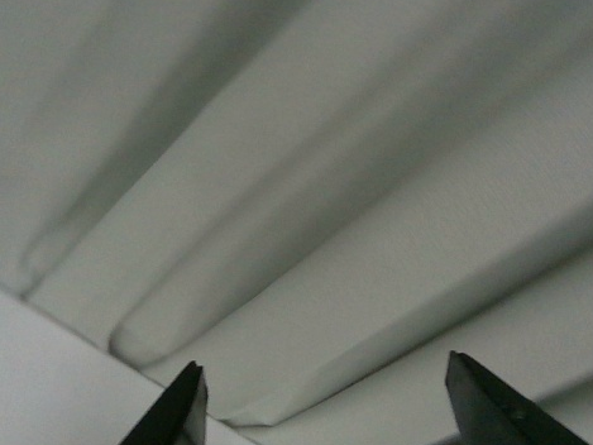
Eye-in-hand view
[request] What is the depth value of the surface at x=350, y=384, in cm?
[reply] Roughly 44.8 cm.
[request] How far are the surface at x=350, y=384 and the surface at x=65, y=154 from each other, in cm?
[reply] That's roughly 30.4 cm.
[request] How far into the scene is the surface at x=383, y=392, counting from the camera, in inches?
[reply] 16.5 in from the camera.
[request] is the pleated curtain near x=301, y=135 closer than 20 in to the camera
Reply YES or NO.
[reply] YES
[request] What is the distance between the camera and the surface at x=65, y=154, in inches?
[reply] About 13.2 in from the camera.
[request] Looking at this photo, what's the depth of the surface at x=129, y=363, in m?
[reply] I'd say 0.478 m.
